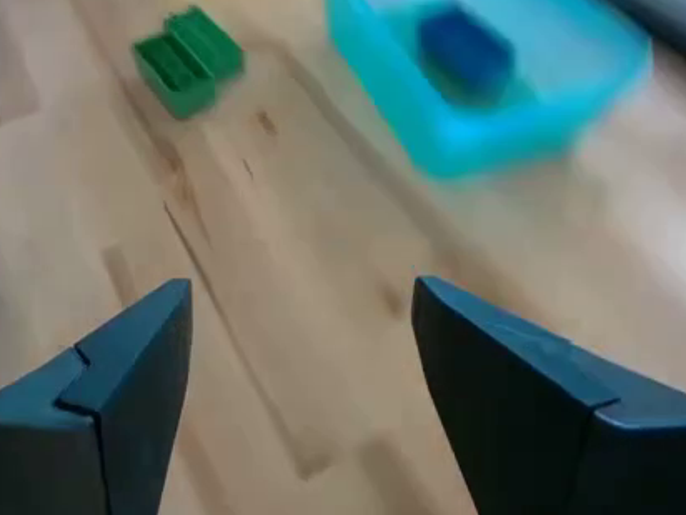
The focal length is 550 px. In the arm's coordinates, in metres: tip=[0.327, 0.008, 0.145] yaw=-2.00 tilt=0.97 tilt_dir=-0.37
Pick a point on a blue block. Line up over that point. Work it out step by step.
Blue block: at (463, 44)
Going straight down, the gripper lands at: (321, 462)
Error right in the image ≈ 0.109 m
Error up in the image ≈ 0.251 m
Image right, in the arm's axes = (cos(yaw), sin(yaw)) = (cos(-2.00), sin(-2.00)) = (-0.416, -0.909)
Image up, in the arm's axes = (-sin(yaw), cos(yaw)) = (0.909, -0.416)
Move = error right × image right + error up × image up = 0.109 × (-0.416, -0.909) + 0.251 × (0.909, -0.416) = (0.183, -0.203) m
Target = tip + move = (0.327, 0.008) + (0.183, -0.203) = (0.510, -0.195) m
Distance to move = √(0.183² + (-0.203)²) = 0.273 m
Lined up to begin with (within 0.02 m)? 0.273 ≥ 0.02, so no
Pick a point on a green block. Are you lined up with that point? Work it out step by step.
Green block: at (183, 60)
Going straight down, the gripper lands at: (321, 462)
Error right in the image ≈ -0.077 m
Error up in the image ≈ 0.247 m
Image right, in the arm's axes = (cos(yaw), sin(yaw)) = (cos(-2.00), sin(-2.00)) = (-0.416, -0.909)
Image up, in the arm's axes = (-sin(yaw), cos(yaw)) = (0.909, -0.416)
Move = error right × image right + error up × image up = -0.077 × (-0.416, -0.909) + 0.247 × (0.909, -0.416) = (0.257, -0.033) m
Target = tip + move = (0.327, 0.008) + (0.257, -0.033) = (0.584, -0.025) m
Distance to move = √(0.257² + (-0.033)²) = 0.259 m
Lined up (within 0.02 m)? 0.259 ≥ 0.02, so no
